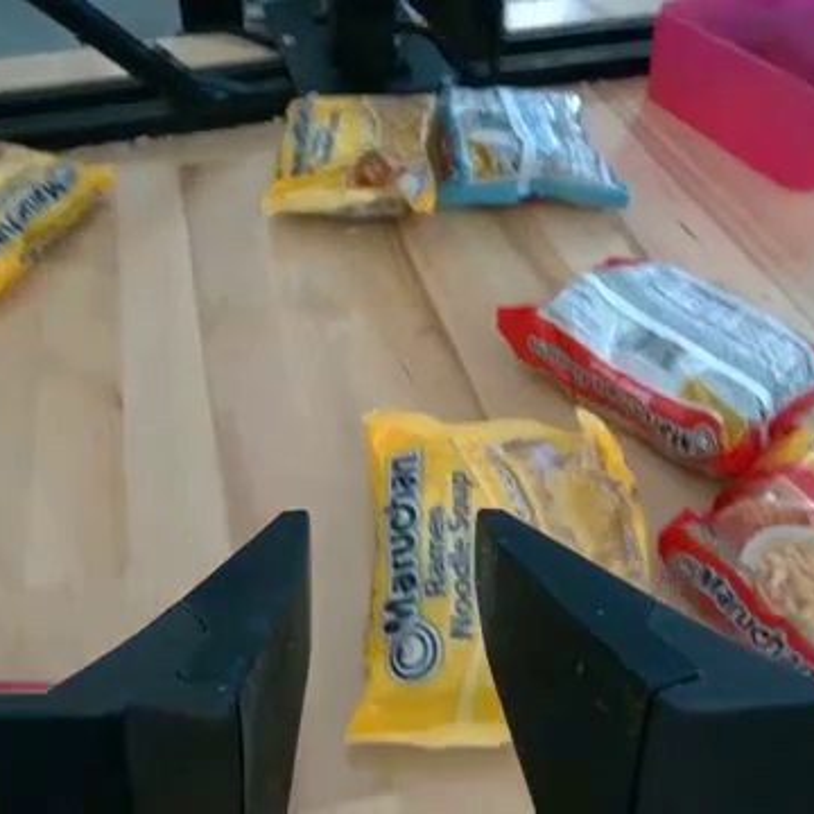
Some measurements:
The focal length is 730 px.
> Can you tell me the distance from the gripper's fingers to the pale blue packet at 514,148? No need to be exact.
It's 43cm.
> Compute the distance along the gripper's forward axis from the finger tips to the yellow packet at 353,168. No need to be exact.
40cm ahead.
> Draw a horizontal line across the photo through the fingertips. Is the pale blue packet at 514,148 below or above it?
In the photo, the pale blue packet at 514,148 is above the fingertips.
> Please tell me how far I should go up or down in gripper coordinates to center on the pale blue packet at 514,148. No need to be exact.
Go 5cm up.
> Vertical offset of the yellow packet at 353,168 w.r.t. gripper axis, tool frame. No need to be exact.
4cm up in the tool frame.
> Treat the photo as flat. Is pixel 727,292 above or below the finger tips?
Pixel 727,292 appears above the finger tips in the photo.
